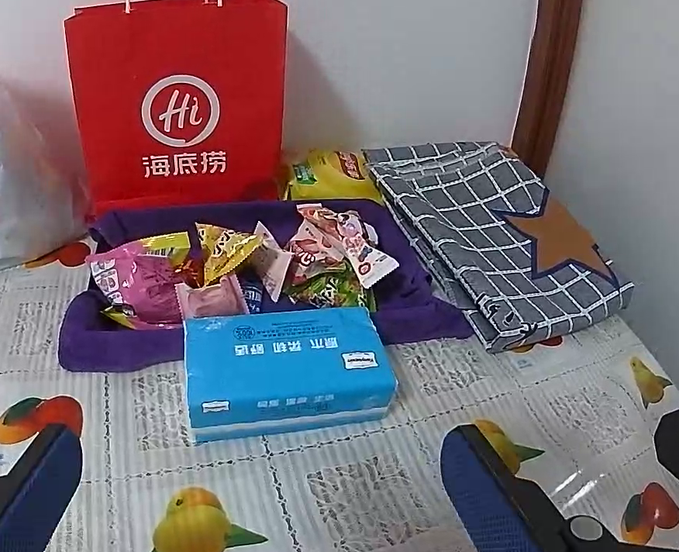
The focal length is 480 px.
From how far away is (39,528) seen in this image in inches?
2.91

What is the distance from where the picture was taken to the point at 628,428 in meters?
0.398

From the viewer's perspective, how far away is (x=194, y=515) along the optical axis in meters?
0.292

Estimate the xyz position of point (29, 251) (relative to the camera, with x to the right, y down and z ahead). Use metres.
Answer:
(-0.353, -0.032, 0.465)

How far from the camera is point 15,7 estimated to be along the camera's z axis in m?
0.408

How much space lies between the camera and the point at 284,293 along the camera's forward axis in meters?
0.483

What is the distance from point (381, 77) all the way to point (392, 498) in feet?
1.830

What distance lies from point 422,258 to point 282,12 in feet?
1.049

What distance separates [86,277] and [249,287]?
0.188 meters

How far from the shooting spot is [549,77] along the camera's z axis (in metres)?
0.699

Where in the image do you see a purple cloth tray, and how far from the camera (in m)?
(108,341), 0.364 m

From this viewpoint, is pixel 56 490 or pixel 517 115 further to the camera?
pixel 517 115

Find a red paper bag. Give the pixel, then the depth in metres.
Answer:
[181, 101], 0.461 metres

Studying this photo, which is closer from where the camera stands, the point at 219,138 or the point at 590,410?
the point at 590,410

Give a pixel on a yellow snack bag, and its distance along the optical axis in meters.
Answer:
(325, 170), 0.620 meters

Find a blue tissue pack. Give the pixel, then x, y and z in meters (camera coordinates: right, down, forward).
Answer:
(286,372), at (-0.037, 0.069, 0.335)

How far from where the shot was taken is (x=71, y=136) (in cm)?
53.6

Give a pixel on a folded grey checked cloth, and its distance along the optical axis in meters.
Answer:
(487, 232), 0.592 meters

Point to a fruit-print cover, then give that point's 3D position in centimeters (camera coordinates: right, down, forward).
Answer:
(208, 535), at (-8.4, 17.7, 28.2)

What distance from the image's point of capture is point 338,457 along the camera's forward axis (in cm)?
35.1

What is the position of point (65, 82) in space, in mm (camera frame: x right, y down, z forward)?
(-334, -251, 493)

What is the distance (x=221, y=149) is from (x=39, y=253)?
0.248 m
